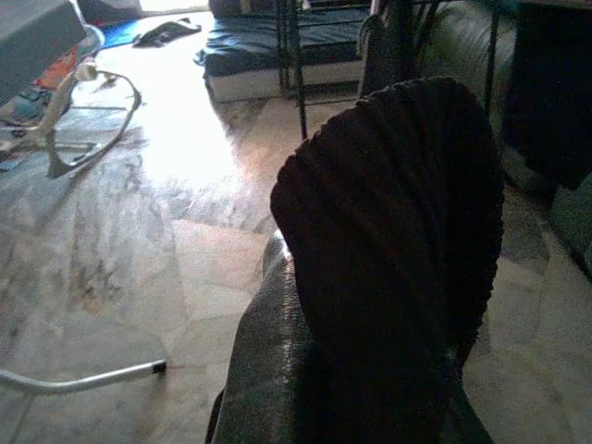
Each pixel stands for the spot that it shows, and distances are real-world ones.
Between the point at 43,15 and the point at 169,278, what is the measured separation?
2.462 ft

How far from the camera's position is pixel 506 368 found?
2.757ft

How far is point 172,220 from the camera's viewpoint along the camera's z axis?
1176 mm

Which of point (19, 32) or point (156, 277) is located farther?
point (156, 277)

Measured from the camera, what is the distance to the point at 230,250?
1076 millimetres

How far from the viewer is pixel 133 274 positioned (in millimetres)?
1026

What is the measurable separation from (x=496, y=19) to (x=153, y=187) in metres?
1.166

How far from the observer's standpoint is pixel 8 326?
3.031ft

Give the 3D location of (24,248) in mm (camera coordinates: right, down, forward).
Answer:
(-810, 80, 1104)

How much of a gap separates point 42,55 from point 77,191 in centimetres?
107.6

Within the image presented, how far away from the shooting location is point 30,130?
1.234 m

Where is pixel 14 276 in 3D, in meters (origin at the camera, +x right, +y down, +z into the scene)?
(-0.785, 0.151, 1.032)

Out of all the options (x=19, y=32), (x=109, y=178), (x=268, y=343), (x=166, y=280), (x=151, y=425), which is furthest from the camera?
(x=109, y=178)

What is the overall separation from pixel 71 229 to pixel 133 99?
799 mm

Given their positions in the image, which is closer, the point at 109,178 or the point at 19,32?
the point at 19,32

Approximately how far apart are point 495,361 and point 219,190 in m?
0.935

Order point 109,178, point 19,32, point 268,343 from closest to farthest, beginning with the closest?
point 268,343 < point 19,32 < point 109,178

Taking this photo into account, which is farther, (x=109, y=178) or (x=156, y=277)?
(x=109, y=178)

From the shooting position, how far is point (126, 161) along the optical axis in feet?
4.630

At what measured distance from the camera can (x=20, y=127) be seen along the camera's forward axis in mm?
1272

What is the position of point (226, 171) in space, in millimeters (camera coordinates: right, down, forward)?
(-266, -179, 1361)

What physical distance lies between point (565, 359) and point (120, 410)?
98.2 cm

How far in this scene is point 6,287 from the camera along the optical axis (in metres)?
1.007
